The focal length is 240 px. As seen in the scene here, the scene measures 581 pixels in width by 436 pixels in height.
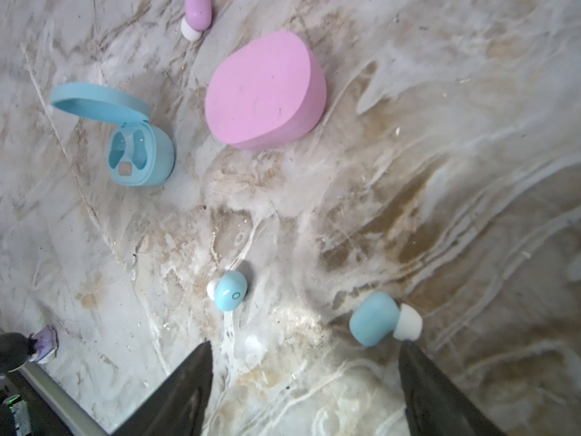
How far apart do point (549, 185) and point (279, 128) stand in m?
0.098

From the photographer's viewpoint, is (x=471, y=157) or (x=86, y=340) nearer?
(x=471, y=157)

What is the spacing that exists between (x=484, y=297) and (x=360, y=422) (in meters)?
0.075

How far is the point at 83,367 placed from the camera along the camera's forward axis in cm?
24.8

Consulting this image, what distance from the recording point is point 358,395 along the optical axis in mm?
109

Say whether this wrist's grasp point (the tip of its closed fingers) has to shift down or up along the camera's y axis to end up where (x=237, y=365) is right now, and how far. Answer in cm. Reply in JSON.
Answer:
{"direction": "down", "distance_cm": 3.2}

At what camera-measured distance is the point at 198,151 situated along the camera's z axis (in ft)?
0.538

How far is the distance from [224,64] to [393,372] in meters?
0.150

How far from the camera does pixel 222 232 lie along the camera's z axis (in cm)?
15.3

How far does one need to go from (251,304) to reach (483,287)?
111mm

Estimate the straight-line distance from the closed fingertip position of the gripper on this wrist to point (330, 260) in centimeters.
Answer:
4.0

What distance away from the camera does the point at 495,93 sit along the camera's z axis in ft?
0.272

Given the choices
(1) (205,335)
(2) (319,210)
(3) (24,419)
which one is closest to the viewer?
(2) (319,210)

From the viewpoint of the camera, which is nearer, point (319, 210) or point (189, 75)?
point (319, 210)

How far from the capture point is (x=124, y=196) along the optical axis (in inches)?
8.26

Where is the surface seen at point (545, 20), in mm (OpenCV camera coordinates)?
(86, -62, 76)

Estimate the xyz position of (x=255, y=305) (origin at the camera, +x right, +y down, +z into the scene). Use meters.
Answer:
(-0.019, 0.046, 0.140)

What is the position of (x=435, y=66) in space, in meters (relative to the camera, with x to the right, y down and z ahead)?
(0.058, -0.056, 0.093)

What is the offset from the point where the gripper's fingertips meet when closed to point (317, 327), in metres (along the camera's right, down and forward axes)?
(0.008, 0.001, 0.025)

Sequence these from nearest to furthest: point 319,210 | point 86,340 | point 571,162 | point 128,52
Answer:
point 571,162, point 319,210, point 128,52, point 86,340

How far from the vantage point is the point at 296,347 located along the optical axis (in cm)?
12.6

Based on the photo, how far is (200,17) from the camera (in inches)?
5.86

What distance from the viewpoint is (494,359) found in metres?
0.084

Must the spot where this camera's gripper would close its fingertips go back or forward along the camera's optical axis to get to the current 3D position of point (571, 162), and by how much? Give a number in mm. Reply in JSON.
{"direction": "back", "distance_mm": 22}

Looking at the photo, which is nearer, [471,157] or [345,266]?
[471,157]

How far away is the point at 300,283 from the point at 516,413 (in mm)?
92

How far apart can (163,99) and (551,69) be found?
8.30 inches
